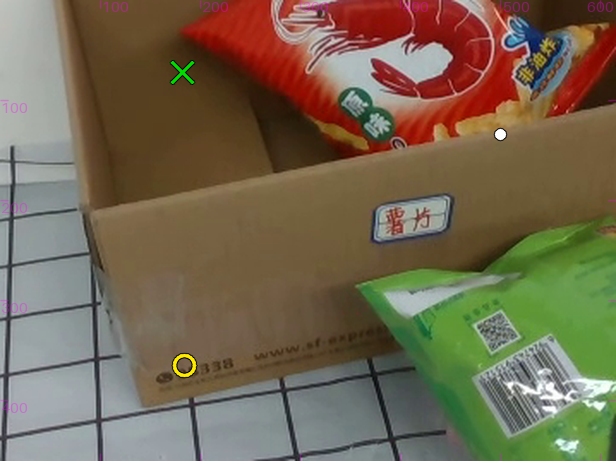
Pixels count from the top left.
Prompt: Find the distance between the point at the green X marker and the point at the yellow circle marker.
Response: 0.206 m

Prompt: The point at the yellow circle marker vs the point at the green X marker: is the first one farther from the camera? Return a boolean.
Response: false

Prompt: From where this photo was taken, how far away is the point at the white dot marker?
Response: 0.457 m

